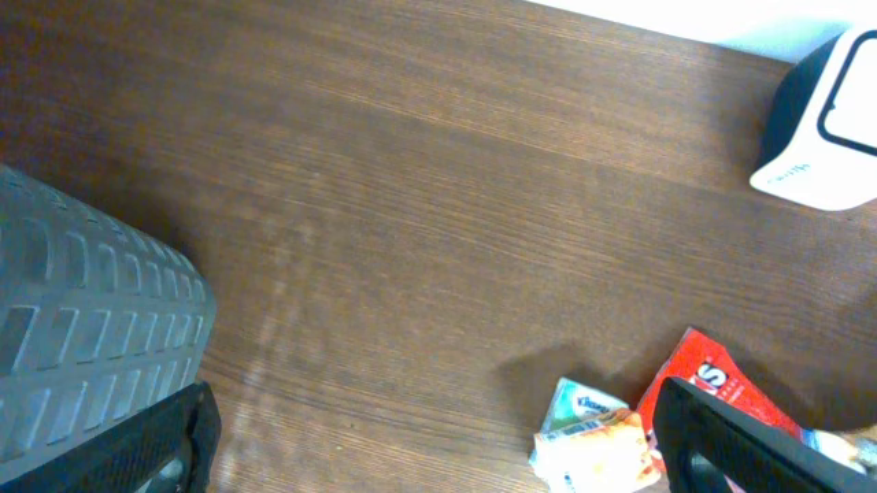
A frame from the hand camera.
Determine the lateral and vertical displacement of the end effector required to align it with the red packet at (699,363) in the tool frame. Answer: Shift 21.4 cm to the right and 17.5 cm down.
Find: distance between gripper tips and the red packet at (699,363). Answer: Close to 35.1 cm.
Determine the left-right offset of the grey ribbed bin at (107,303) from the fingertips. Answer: Maybe 17.0 cm to the left.
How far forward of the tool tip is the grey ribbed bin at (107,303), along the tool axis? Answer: About 11.8 cm along the axis.
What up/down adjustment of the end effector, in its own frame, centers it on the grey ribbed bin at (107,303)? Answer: Go 5.3 cm down.
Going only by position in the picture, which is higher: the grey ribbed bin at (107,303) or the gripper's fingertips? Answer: The grey ribbed bin at (107,303) is higher in the picture.
